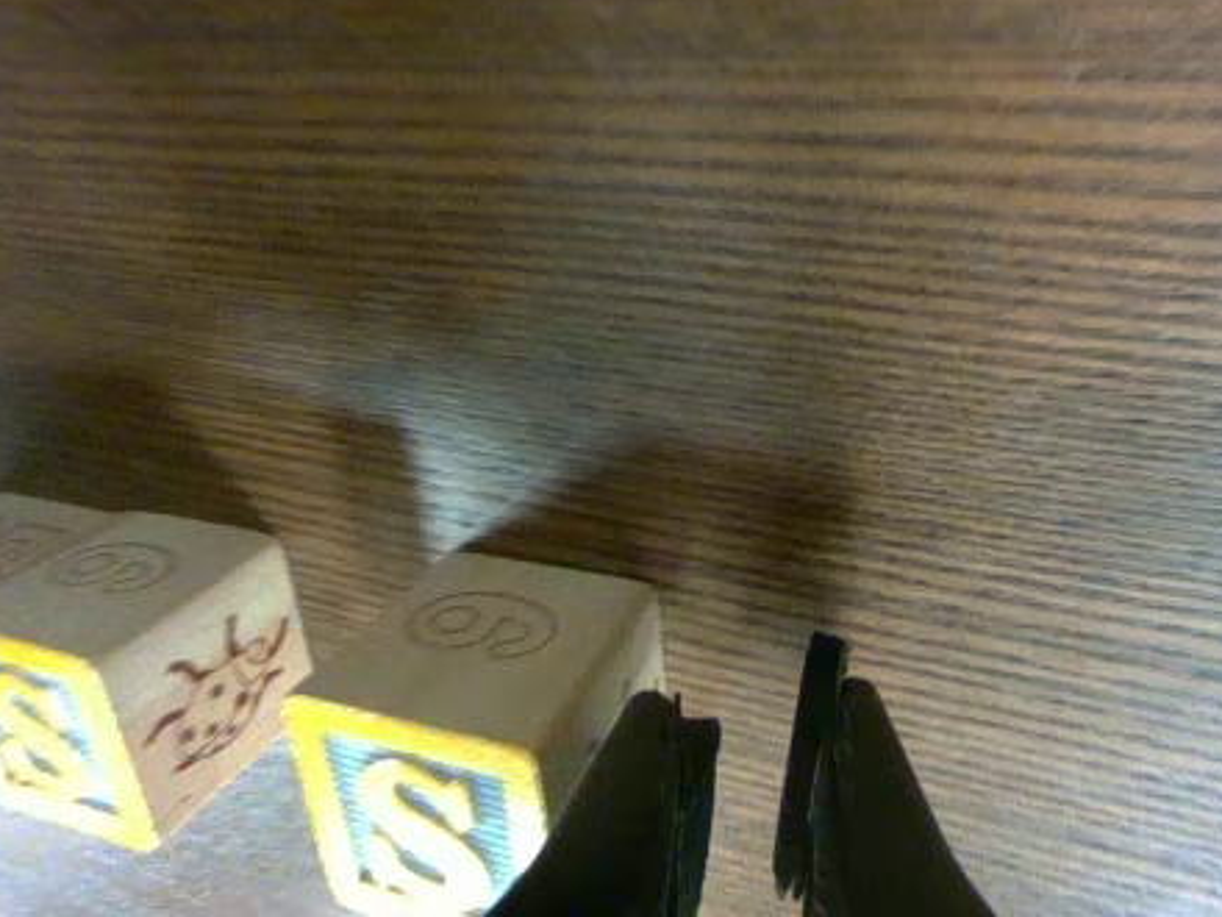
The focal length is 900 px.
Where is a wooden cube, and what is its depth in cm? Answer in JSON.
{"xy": [454, 721], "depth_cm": 8.9}
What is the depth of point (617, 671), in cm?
10.1
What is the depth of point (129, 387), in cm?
13.1
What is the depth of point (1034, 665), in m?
0.098
